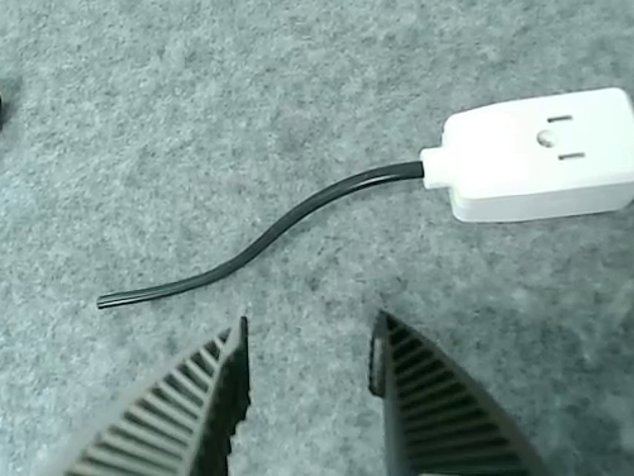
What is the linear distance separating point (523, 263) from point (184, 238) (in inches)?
4.50

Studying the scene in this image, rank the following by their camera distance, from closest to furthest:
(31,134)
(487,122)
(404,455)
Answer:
(404,455) → (487,122) → (31,134)

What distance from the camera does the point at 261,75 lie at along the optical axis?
0.222 m

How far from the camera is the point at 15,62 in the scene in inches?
10.35

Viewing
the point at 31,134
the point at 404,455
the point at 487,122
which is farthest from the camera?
the point at 31,134

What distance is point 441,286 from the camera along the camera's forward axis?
177 mm

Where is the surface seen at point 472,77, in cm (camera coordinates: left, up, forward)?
(-5.4, 5.5, 20.0)

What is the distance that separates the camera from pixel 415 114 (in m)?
0.201

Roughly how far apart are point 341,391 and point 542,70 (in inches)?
4.93

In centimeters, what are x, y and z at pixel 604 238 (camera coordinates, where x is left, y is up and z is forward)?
(-8.4, 0.0, 17.2)

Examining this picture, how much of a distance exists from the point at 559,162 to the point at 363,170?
0.064 metres

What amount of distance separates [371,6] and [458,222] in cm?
9.5

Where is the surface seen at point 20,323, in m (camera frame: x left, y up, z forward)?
(0.108, -0.031, 0.208)

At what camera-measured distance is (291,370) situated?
0.180 metres

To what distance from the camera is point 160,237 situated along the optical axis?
208 mm

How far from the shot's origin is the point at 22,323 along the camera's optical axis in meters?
0.207

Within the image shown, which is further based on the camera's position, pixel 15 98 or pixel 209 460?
pixel 15 98

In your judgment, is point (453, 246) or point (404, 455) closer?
point (404, 455)

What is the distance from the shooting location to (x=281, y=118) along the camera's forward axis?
21.4 centimetres

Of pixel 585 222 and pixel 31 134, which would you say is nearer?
pixel 585 222

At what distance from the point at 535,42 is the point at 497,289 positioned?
0.088 metres

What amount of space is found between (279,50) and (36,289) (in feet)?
0.426

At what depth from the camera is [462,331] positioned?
17.3 centimetres
